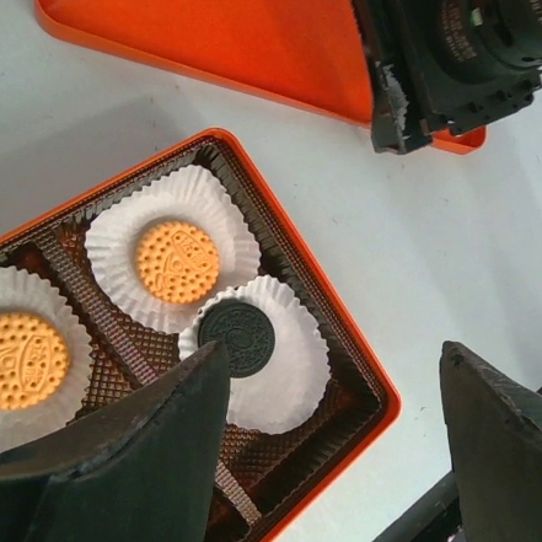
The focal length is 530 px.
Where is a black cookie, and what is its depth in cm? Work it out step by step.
Pixel: (237, 325)
Endpoints: (211, 307), (266, 363)
Span in the image = √((266 - 211)² + (363 - 307)²) = 78 px
Real span ≈ 4.8 cm
Depth = focal length · real span / span in the image = 530 · 4.8 / 78 = 32.6 cm
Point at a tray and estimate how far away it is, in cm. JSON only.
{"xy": [280, 467], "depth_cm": 32.4}
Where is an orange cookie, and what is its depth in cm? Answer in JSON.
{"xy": [12, 357], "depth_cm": 26.3}
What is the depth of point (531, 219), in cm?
46.3
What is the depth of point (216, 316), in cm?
31.2
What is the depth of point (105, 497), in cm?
7.0
